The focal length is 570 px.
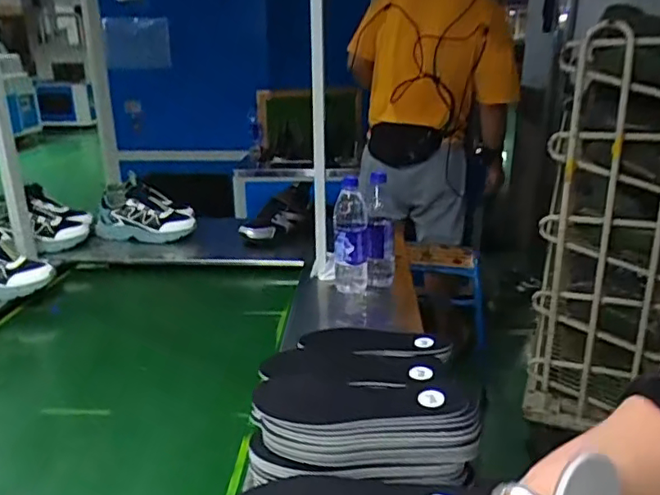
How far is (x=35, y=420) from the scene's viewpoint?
782mm

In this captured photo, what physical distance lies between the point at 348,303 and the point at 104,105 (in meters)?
1.78

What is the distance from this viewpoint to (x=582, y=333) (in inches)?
59.48

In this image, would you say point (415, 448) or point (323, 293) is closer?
point (415, 448)

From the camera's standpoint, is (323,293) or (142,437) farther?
(323,293)

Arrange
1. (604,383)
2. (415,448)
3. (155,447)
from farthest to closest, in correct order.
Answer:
(604,383), (155,447), (415,448)

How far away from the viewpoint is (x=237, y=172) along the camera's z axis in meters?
2.11

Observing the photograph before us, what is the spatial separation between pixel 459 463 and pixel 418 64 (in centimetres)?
128.2

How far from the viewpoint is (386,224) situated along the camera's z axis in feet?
3.59

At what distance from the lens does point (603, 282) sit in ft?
4.75

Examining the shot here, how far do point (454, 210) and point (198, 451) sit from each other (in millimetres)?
1558

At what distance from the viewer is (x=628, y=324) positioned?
4.828ft

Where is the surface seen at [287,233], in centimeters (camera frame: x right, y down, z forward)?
(-10.1, -3.2, 136.8)

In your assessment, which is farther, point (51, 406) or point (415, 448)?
point (51, 406)

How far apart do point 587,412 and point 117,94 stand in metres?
1.96

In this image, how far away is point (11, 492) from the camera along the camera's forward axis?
65.5cm

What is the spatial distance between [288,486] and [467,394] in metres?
1.58

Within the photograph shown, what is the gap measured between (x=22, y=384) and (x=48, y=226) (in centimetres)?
46.1

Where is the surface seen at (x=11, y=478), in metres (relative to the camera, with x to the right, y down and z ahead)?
(-0.378, 0.274, 0.678)

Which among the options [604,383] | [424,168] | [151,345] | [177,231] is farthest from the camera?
[424,168]

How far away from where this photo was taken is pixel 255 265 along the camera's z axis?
1237 mm

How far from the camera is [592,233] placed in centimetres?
141.0

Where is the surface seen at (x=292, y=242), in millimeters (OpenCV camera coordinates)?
(-84, -12, 1288)
